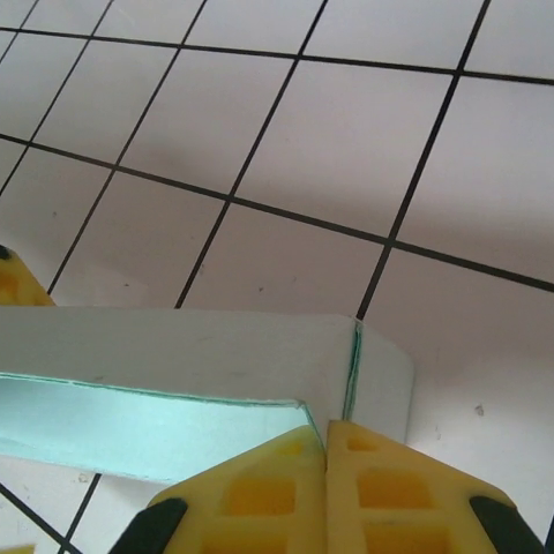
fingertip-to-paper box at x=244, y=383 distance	2.2 cm
